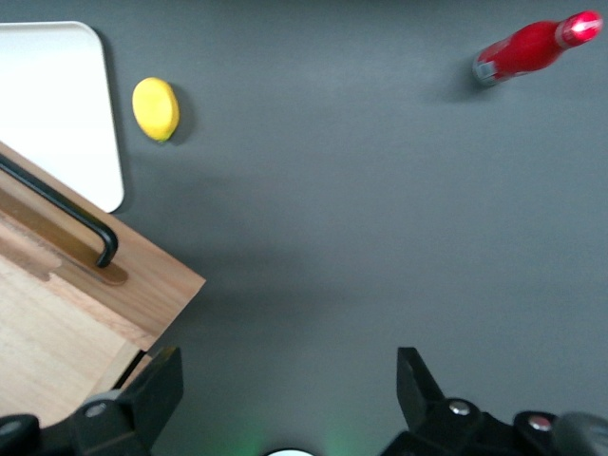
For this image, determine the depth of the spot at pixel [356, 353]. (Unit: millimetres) 630 mm
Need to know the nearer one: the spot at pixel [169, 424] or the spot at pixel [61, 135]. The spot at pixel [61, 135]
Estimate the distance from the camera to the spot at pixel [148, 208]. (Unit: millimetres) 570 mm
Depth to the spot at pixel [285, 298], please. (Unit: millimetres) 606 mm
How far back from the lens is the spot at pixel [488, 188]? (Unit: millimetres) 567 mm
